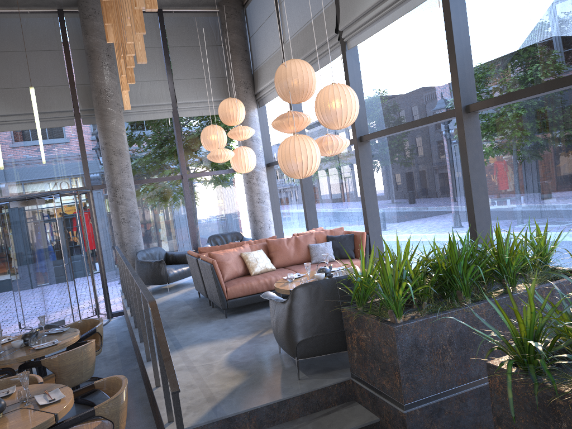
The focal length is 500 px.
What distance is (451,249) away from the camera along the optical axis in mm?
3433

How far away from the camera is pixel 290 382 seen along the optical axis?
3821 millimetres

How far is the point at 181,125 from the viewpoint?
1022 cm

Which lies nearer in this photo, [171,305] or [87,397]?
[87,397]

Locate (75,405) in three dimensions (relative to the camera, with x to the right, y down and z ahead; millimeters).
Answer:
(-2295, 2082, 5392)

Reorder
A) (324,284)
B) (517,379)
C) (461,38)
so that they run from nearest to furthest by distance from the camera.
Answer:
(517,379) < (324,284) < (461,38)

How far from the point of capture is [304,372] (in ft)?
13.0

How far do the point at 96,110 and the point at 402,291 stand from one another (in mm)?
7604

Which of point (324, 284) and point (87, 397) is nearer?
point (324, 284)

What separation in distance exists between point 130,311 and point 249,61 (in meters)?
5.65

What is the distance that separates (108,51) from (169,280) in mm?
4352

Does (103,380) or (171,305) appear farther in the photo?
(171,305)

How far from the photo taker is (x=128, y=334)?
8.16 metres

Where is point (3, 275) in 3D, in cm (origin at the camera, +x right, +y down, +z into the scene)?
(-489, 105, 857)

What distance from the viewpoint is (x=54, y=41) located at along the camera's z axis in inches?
362

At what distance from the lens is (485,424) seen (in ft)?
10.9

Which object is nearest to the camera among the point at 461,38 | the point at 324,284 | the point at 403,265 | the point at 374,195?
the point at 403,265

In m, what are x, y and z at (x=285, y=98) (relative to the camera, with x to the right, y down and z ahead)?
(-0.01, -1.27, 5.41)

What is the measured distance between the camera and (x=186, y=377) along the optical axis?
425 centimetres

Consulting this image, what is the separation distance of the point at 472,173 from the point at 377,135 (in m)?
1.74

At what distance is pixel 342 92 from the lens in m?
5.01

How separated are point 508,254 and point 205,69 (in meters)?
8.02

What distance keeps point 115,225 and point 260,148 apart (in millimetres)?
3197
